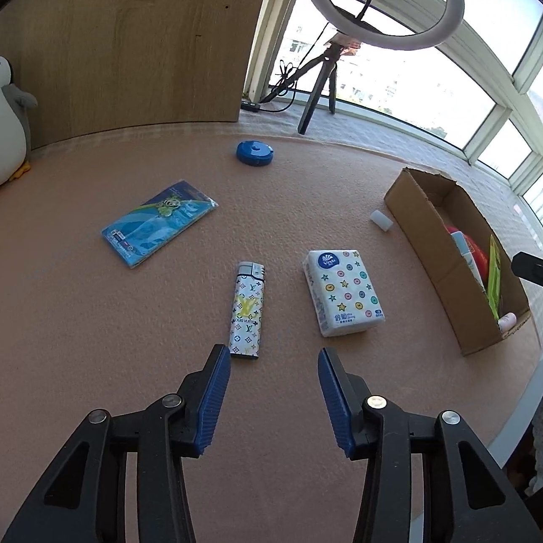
Is the lighter small enough across to fit a 1.2 cm opening? Write 1 for yes and 0 for no.
0
The blue lid at (255, 153) — depth?
~30.8 cm
Camera distance of the lighter?
~20.4 cm
